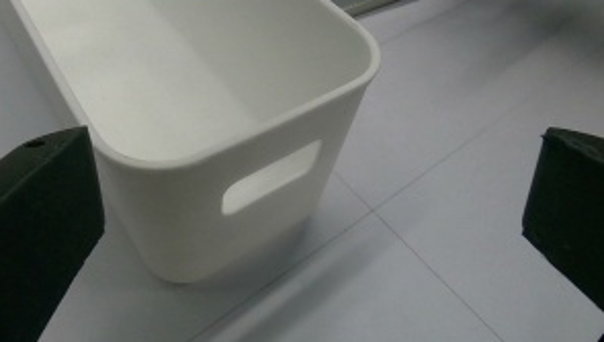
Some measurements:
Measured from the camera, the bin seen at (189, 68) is 26.6 cm away.
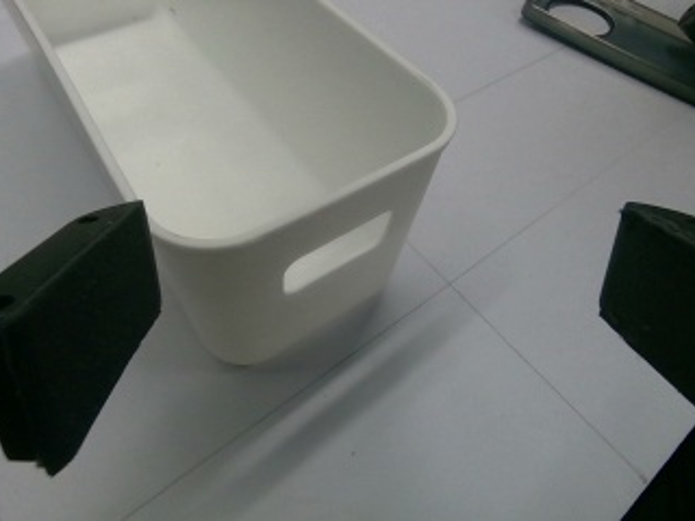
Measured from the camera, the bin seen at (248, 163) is 24.9 cm away.
